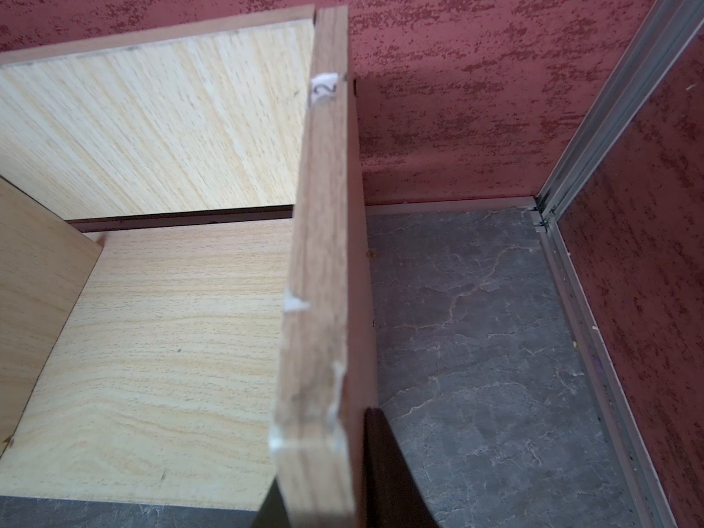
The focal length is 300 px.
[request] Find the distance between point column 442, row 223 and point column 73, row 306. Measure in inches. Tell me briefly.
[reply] Point column 73, row 306 lies at a distance from point column 442, row 223 of about 18.3 in.
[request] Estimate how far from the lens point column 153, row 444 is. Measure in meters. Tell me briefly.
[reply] Measured from the camera, point column 153, row 444 is 0.151 m away.
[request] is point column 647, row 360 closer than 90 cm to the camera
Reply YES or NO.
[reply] YES
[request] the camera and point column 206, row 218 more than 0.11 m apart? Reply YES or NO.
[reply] YES
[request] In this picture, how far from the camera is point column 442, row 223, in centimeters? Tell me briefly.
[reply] Seen from the camera, point column 442, row 223 lies at a depth of 50.0 cm.
